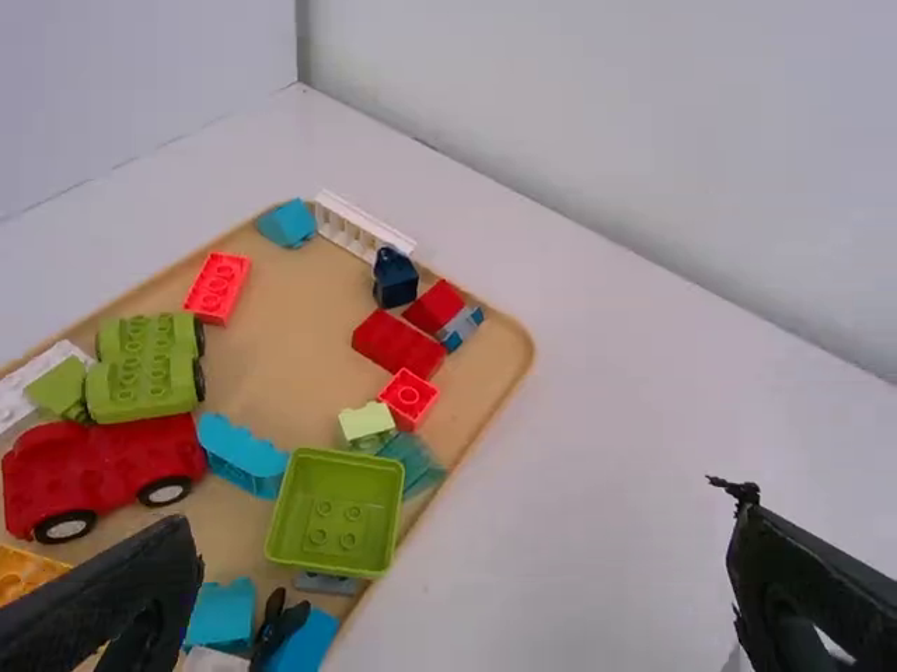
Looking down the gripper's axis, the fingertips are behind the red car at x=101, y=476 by 16 cm.
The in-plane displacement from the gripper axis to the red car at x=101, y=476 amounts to 19 cm left and 12 cm down.
